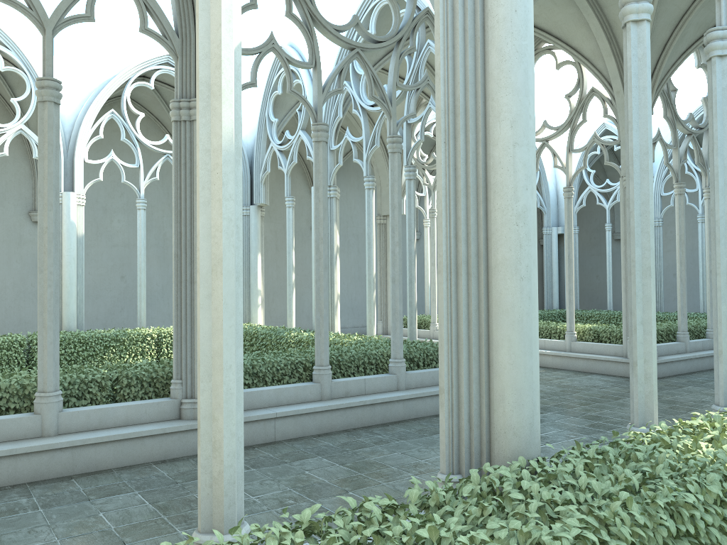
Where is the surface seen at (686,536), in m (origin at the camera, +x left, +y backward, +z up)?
(-1.64, -3.20, -1.34)

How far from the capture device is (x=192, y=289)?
7.31 meters

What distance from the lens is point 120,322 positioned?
1909 cm

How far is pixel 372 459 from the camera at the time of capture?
6.77 m

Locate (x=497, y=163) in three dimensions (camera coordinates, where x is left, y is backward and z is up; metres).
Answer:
(-0.74, -3.50, 0.61)

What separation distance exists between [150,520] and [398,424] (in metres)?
4.08

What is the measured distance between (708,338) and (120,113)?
17.3m

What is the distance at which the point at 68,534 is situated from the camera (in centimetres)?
479

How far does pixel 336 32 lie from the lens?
342 inches

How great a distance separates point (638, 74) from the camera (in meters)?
4.69

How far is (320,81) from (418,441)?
4.90 metres

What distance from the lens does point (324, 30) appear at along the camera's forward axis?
8.66 metres

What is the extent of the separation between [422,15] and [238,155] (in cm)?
777

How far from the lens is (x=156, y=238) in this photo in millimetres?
19776

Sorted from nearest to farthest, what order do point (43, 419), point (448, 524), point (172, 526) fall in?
1. point (448, 524)
2. point (172, 526)
3. point (43, 419)

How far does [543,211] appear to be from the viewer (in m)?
24.2

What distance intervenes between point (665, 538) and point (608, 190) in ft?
71.5

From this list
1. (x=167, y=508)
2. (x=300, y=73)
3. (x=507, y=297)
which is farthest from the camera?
(x=300, y=73)

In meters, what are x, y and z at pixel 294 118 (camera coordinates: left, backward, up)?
(2.30, -20.96, 5.14)

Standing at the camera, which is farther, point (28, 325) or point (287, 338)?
point (28, 325)

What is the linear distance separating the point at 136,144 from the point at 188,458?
34.7 ft

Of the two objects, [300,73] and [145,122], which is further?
[145,122]

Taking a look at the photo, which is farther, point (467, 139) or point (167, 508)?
point (167, 508)
